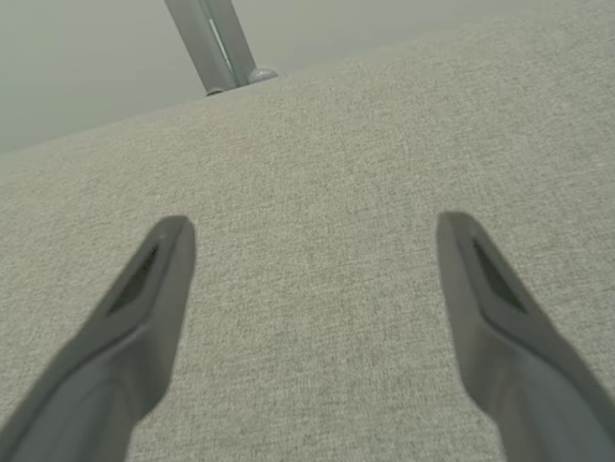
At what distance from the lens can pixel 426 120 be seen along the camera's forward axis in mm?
308

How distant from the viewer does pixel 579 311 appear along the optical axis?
0.204m

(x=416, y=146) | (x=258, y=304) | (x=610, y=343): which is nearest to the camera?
(x=610, y=343)

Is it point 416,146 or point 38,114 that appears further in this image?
point 38,114

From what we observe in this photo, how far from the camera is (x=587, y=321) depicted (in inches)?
7.92

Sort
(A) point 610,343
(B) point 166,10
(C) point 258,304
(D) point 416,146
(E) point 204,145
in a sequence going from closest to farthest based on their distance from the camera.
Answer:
1. (A) point 610,343
2. (C) point 258,304
3. (D) point 416,146
4. (E) point 204,145
5. (B) point 166,10

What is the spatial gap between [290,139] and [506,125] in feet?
0.366

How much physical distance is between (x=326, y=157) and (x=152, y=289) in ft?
0.725

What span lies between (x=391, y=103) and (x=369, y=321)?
149 mm

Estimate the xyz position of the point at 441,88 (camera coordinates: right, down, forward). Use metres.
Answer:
(0.073, -0.078, 0.328)

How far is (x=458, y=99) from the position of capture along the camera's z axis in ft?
1.032

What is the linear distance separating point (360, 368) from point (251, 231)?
0.092 meters

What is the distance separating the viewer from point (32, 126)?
728 millimetres

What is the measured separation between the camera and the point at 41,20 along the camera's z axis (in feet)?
2.091

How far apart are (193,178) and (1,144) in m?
0.533

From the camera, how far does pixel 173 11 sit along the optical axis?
0.636m

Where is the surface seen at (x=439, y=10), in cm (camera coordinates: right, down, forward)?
(14.1, -23.5, 63.4)

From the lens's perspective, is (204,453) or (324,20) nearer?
(204,453)

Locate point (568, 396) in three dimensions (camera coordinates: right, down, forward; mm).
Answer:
(31, 19, 74)

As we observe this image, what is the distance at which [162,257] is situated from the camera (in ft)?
0.319

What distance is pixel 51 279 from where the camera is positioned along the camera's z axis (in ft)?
0.976

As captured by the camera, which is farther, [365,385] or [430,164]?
[430,164]
